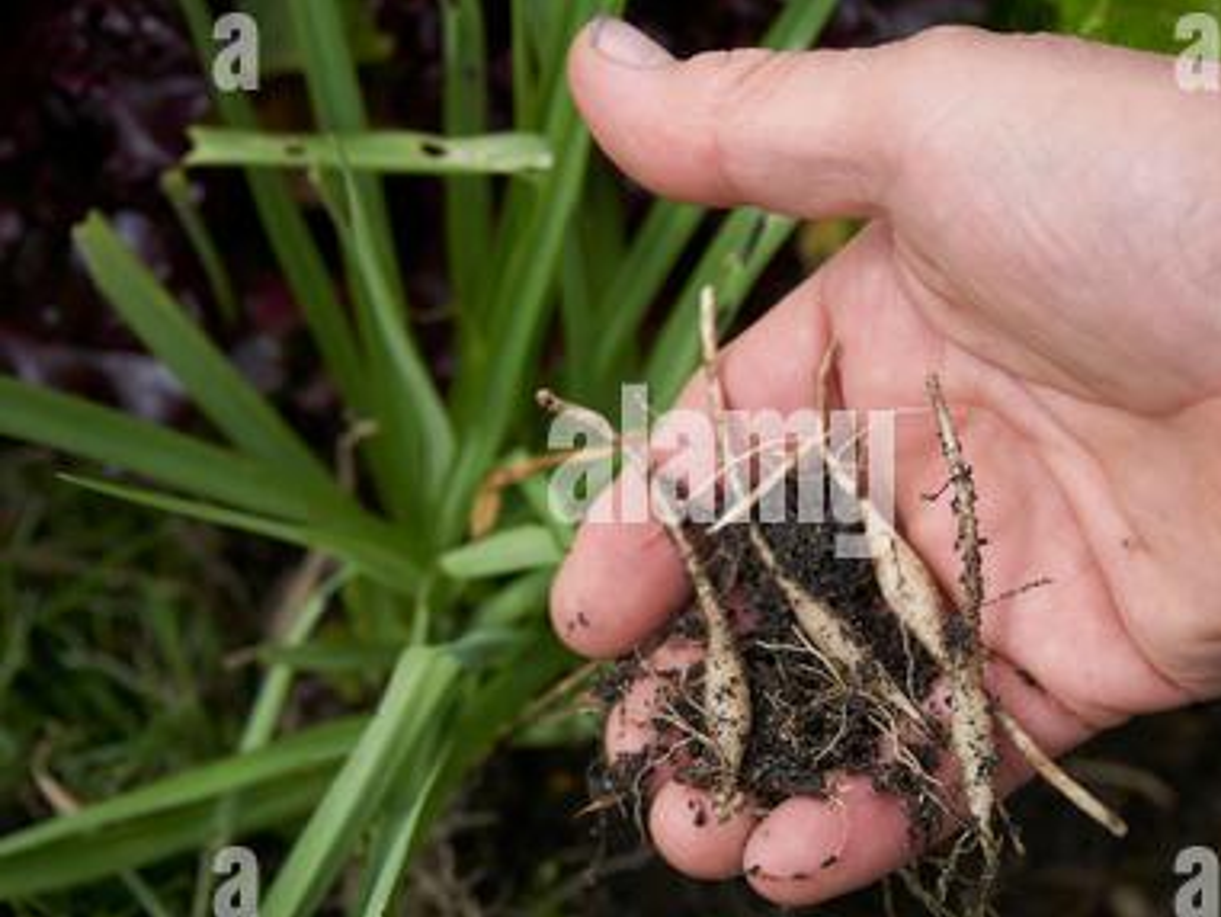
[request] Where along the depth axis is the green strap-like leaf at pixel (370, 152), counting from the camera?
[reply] 57.0 cm
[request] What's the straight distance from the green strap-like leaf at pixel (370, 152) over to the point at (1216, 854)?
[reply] 28.7 cm
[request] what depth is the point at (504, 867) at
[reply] 68.1 cm
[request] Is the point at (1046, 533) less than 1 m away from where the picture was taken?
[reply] yes
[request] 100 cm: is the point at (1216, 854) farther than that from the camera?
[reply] no
